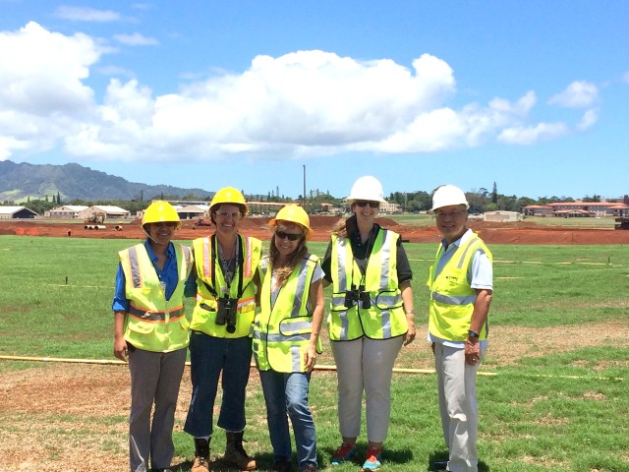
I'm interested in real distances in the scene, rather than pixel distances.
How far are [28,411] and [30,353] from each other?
3752mm

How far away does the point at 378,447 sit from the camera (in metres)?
5.38

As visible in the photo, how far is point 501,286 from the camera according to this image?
1967 centimetres

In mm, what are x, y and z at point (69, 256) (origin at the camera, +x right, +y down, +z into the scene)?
(-12297, 1010, 32031)

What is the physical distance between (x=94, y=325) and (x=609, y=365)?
1004cm

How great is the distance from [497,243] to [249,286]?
4426cm

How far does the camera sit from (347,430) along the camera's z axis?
5.49 meters

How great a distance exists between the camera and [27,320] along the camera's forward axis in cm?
1415

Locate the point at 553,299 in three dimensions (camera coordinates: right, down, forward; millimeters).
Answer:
(6352, 1683, 16953)

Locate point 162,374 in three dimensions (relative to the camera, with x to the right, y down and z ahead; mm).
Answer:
(-1224, 1113, 5148)

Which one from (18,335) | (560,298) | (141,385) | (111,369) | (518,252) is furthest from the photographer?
(518,252)

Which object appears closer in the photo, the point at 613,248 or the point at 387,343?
the point at 387,343

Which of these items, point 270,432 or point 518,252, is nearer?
point 270,432

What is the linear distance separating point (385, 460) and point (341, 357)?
102 centimetres

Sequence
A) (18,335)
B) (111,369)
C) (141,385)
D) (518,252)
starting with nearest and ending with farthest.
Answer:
(141,385) → (111,369) → (18,335) → (518,252)

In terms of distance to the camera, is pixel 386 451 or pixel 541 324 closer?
pixel 386 451

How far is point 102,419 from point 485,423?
4.03 metres

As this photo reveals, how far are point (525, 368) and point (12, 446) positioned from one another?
6.68 m

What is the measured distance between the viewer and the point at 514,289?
62.2 feet

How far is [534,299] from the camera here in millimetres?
17047

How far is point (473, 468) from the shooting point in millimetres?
5062

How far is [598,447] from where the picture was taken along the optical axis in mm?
5777

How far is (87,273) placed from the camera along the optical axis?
23.2 m
